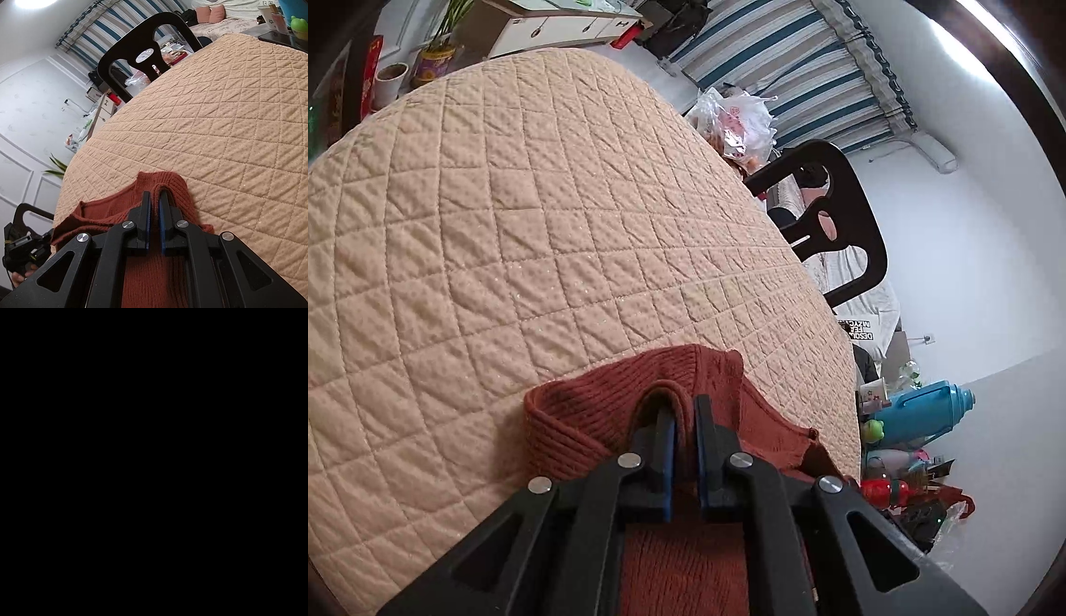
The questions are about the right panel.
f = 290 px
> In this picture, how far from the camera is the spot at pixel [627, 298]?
17.2 centimeters.
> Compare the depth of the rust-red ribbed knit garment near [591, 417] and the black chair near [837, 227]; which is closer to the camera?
The rust-red ribbed knit garment.
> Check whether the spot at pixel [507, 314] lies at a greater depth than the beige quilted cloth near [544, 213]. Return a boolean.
False
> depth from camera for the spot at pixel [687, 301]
21.3 centimeters.
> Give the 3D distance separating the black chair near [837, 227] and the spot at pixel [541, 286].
64.2 centimeters.
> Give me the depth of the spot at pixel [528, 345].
11.9 centimeters.
